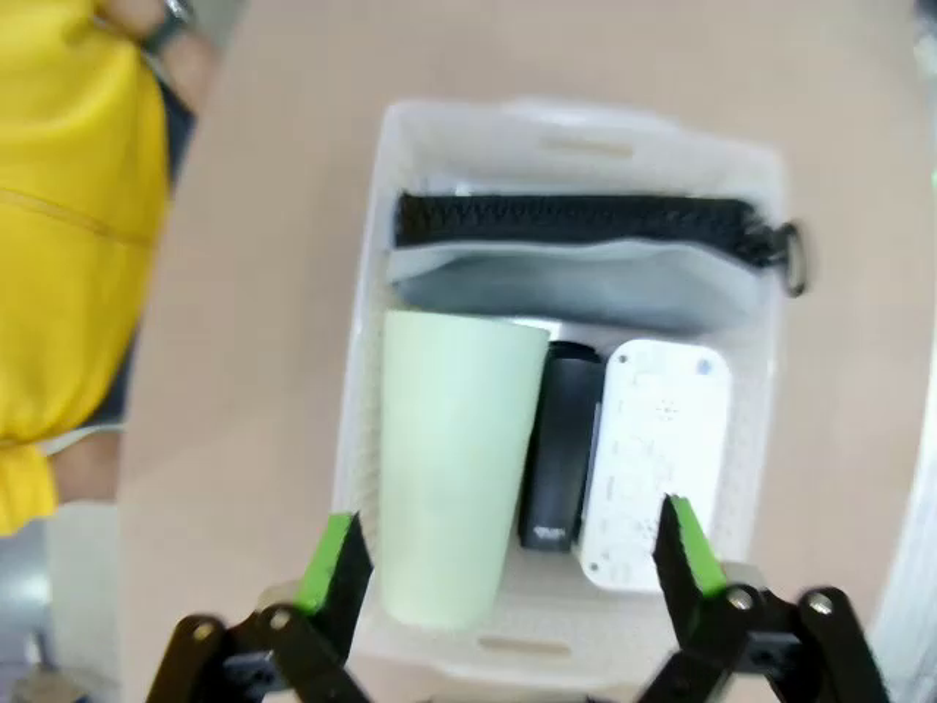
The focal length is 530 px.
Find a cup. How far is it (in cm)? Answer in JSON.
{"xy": [460, 374], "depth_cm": 24.9}
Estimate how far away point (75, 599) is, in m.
1.295
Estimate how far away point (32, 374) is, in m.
0.316
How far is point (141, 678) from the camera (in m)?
0.341
